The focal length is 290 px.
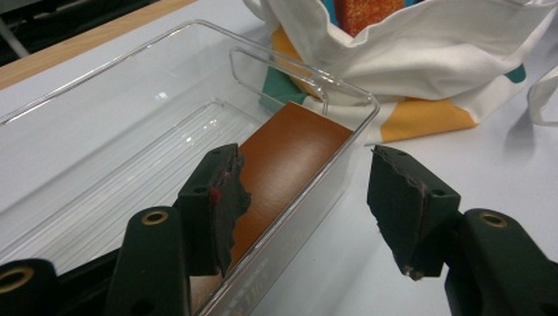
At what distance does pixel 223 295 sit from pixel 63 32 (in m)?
2.049

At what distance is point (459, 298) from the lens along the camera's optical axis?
0.066 metres

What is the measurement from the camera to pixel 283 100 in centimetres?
23.4

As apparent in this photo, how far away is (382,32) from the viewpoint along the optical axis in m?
0.178

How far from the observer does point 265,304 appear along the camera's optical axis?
16.8 cm

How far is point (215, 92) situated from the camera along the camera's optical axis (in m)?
0.283

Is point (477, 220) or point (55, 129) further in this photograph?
point (55, 129)

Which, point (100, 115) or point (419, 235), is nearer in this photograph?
point (419, 235)

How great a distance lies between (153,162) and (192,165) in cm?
3.3

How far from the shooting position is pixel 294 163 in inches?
6.01

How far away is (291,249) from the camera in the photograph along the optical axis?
167 millimetres

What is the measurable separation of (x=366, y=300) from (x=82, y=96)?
0.216 metres

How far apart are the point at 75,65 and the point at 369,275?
362 mm

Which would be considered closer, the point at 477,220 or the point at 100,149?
the point at 477,220

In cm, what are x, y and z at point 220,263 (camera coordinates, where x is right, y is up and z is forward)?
(-1.6, -2.8, 7.6)

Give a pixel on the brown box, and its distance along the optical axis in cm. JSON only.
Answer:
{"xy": [294, 149], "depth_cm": 15.9}

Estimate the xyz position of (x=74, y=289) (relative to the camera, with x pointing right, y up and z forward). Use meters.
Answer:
(-0.044, -0.028, 0.061)

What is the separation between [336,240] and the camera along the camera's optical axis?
0.627 ft

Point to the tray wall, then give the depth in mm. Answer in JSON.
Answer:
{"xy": [99, 99], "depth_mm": 194}
